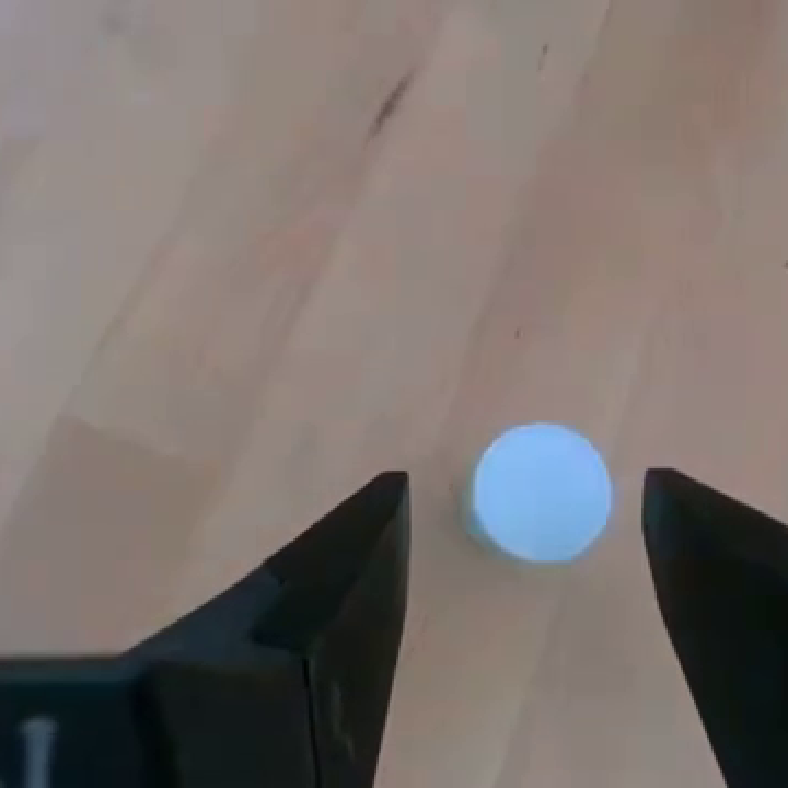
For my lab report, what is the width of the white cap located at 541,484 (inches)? 1.0 in
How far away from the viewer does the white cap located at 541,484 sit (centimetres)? 13.4 cm
